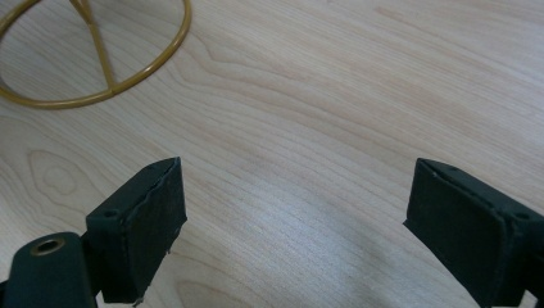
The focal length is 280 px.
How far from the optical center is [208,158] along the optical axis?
157 mm

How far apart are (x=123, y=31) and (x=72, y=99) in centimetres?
6.8

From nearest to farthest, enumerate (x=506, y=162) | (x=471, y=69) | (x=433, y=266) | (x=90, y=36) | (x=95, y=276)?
(x=95, y=276), (x=433, y=266), (x=506, y=162), (x=471, y=69), (x=90, y=36)

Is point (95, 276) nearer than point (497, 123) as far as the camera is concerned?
Yes

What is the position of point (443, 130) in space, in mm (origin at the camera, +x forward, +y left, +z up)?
(156, -96, 13)

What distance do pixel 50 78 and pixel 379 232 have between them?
0.235 meters

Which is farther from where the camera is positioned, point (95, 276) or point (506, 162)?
point (506, 162)

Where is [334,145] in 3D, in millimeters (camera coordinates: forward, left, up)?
(156, -35, 4)

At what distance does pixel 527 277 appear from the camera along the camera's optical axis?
6.2 cm

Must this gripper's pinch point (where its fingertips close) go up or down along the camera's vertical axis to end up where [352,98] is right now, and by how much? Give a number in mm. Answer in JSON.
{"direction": "up", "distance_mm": 40}

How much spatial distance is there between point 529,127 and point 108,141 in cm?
24.1

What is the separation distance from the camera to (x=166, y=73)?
19.0 cm

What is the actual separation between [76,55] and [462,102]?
265 millimetres

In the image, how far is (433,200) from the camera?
8.4cm

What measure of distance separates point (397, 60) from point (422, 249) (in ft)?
0.391

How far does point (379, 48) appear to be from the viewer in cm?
18.9

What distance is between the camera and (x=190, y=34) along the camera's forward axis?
0.208m

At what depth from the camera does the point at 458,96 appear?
16.6cm

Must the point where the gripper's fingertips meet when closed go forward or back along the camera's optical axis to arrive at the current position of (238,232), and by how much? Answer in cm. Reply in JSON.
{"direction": "forward", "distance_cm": 2.4}

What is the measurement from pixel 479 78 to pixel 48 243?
219 mm

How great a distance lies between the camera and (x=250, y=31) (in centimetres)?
20.5

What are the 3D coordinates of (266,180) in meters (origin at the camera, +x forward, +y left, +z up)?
(0.149, 0.003, -0.014)

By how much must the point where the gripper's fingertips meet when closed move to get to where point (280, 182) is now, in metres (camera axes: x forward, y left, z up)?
(0.035, 0.004, -0.009)

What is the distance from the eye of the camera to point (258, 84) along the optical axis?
18.1 centimetres

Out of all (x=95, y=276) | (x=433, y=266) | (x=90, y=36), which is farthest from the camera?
(x=90, y=36)

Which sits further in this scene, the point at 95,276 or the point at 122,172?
the point at 122,172

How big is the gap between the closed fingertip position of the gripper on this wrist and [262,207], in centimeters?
3.9
